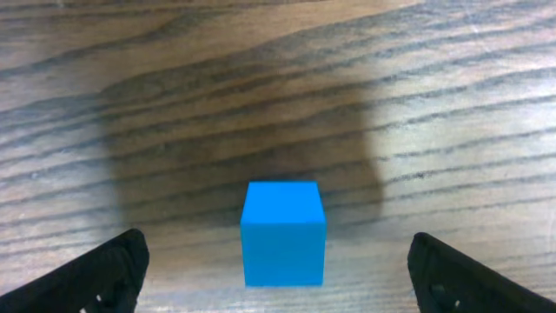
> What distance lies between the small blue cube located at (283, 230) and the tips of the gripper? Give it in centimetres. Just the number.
1.5
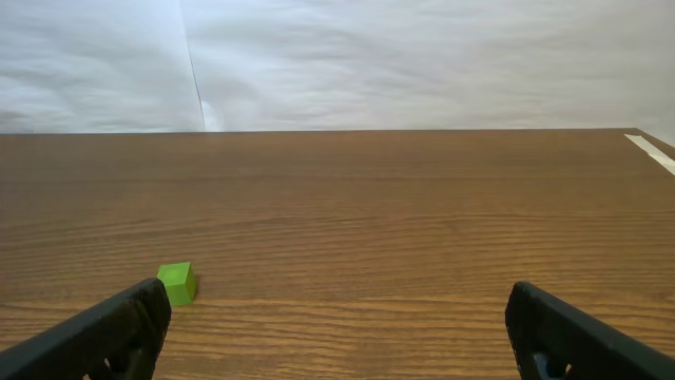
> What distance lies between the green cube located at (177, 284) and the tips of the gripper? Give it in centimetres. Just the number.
24.3
